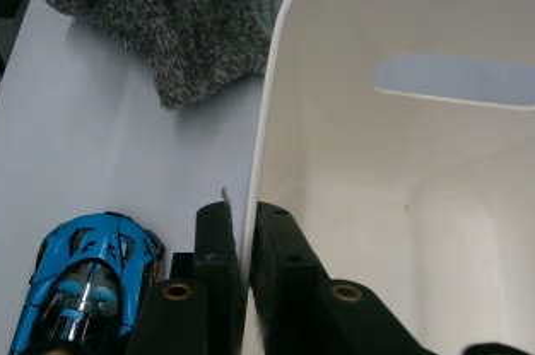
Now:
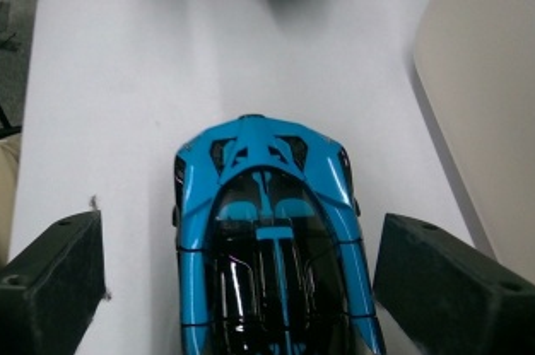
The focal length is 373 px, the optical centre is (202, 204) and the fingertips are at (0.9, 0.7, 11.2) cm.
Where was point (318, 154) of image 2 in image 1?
[136, 258]
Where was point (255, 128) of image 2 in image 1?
[108, 225]
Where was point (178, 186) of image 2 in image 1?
[41, 258]
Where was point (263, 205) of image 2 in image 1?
[86, 288]
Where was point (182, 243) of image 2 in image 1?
[28, 298]
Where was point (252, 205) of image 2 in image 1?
[79, 286]
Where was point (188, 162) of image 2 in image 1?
[50, 245]
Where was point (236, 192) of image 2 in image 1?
[74, 273]
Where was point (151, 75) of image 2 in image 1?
[71, 151]
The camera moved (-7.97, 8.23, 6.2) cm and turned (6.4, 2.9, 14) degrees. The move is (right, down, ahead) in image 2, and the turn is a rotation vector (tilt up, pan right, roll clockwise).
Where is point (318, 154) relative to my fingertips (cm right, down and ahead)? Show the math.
In image 1: (136, 258)
Lens distortion: small
Corrected for the turn = (136, 258) rotated by (-6.4, -2.9, -14) degrees = (135, 319)
Disparity in x = 135 - 318 = -183 px
Pixels from centre = 135 - 202 = -67 px
Depth = (focal length * move right - pixels from centre * move ahead) / disparity = (373 * (-7.97) - (-67) * 6.2) / (-183) = (-2972.81 - (-415.4)) / (-183) = -2557.41 / (-183) = 14.0 cm
Right of the camera = (x - centre x) * depth / focal length = (318 - 202) * 14.0 / 373 = 4.4 cm
Down from the camera = (y - centre y) * depth / focal length = (154 - 204) * 14.0 / 373 = -1.9 cm
Offset = (right, down, depth) - fingertips = (4.4, -1.9, 14.0) - (0.9, 0.7, 11.2) = (3.5, -2.6, 2.8) cm
Is that point where the fingertips would close? no
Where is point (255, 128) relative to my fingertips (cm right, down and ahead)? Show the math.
In image 1: (108, 225)
Lens distortion: small
Corrected for the turn = (108, 225) rotated by (-6.4, -2.9, -14) degrees = (99, 293)
Disparity in y = 293 - 128 = 165 px
Pixels from centre = 293 - 204 = 89 px
Depth = (focal length * move down - pixels from centre * move ahead) / disparity = (373 * 8.23 - 89 * 6.2) / 165 = (3069.79 - 551.8) / 165 = 2517.99 / 165 = 15.3 cm
Right of the camera = (x - centre x) * depth / focal length = (255 - 202) * 15.3 / 373 = 2.2 cm
Down from the camera = (y - centre y) * depth / focal length = (128 - 204) * 15.3 / 373 = -3.1 cm
Offset = (right, down, depth) - fingertips = (2.2, -3.1, 15.3) - (0.9, 0.7, 11.2) = (1.3, -3.8, 4.1) cm
Is that point where the fingertips would close? no
